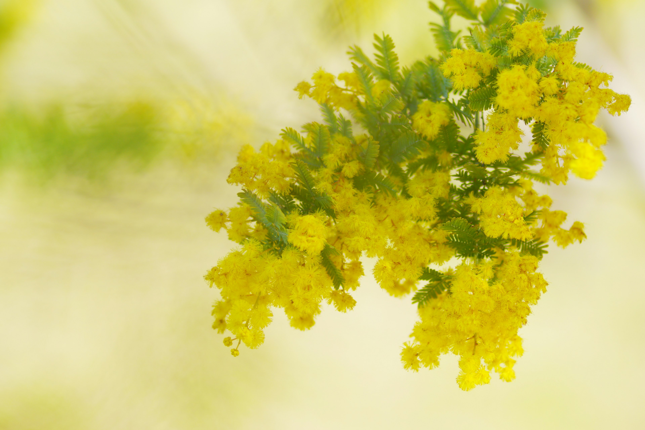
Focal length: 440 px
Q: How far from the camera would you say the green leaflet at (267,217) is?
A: approximately 5.5 inches
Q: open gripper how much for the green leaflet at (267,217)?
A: approximately 0.3 inches
